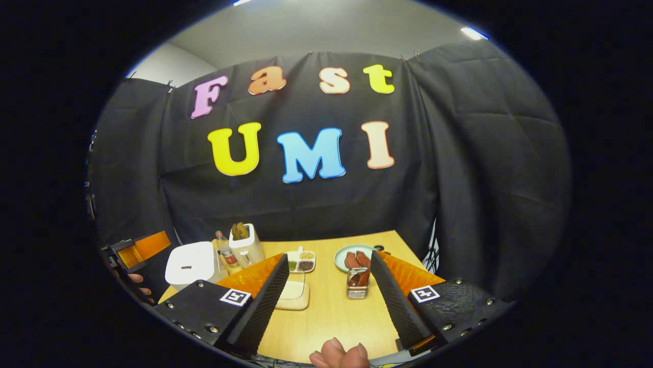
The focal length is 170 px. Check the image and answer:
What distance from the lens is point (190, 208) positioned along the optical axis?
0.76 meters

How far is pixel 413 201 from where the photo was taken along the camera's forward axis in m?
0.88

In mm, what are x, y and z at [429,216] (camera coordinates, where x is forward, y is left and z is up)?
(839, -622, -202)

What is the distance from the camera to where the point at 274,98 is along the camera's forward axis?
0.73m

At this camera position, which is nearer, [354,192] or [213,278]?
[213,278]

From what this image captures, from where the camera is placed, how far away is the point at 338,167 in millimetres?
877

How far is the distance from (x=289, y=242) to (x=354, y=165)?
594 millimetres

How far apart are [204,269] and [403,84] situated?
4.699 ft

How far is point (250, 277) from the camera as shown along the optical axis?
9.1cm

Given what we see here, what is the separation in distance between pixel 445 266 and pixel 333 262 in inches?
29.07

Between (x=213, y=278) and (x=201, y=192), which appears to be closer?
(x=213, y=278)

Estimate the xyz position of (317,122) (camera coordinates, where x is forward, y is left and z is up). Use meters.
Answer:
(0.802, 0.052, 0.387)

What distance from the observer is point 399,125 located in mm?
826

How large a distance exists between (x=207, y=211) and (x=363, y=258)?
0.93 metres

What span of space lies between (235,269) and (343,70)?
1354mm

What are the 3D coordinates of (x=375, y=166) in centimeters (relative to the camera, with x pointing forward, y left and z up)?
(87.4, -26.7, 13.2)

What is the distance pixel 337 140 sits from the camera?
838 millimetres

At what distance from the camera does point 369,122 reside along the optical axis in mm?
817

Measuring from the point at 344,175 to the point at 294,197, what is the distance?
1.003ft

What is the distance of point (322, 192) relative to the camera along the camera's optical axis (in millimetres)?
899

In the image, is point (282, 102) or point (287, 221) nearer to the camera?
point (282, 102)
